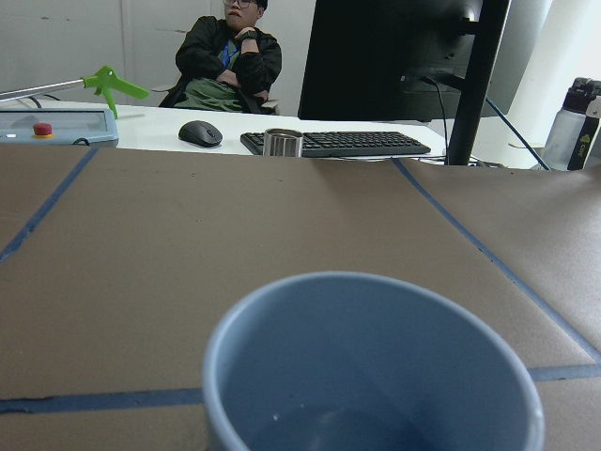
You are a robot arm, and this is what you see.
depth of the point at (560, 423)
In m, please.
0.236 metres
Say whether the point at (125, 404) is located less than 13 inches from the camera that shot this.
yes
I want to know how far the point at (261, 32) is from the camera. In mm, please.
2045 millimetres
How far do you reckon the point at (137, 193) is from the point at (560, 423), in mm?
398 millimetres
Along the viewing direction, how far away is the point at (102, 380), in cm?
22.8 centimetres
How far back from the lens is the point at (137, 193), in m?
0.444 metres
